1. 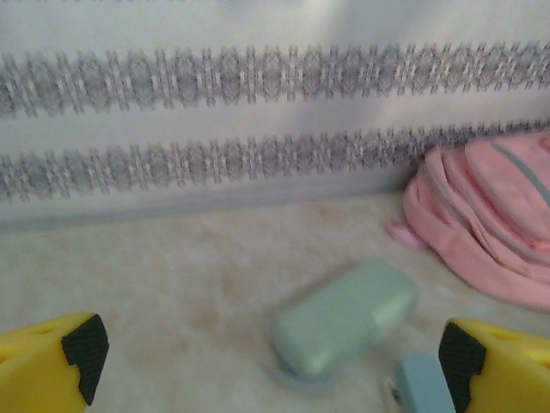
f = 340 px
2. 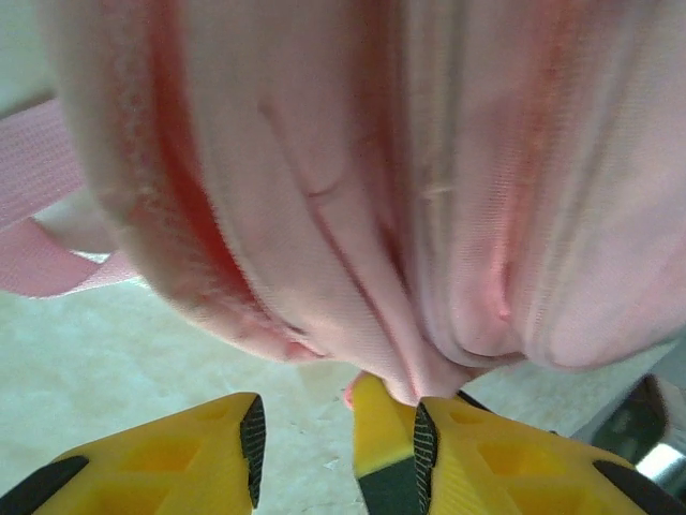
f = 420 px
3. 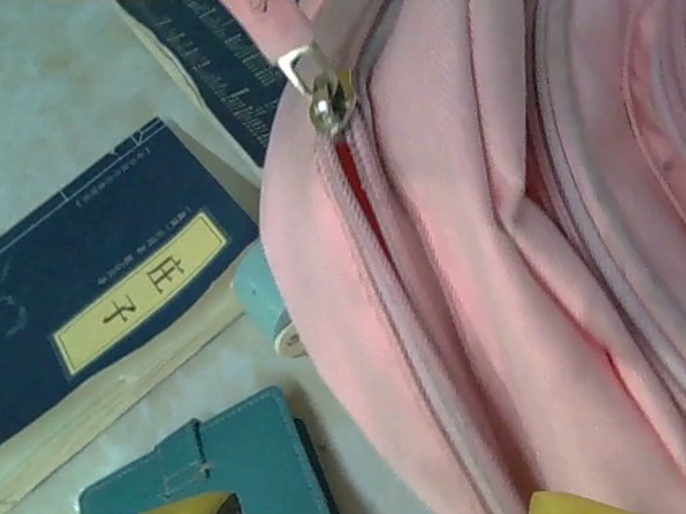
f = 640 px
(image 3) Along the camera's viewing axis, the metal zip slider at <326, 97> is 5 inches out.
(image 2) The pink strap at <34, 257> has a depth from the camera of 5 inches.
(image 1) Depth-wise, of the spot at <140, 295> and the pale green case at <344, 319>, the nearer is the pale green case at <344, 319>.
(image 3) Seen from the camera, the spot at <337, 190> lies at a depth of 5 inches.
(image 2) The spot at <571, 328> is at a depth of 5 inches.
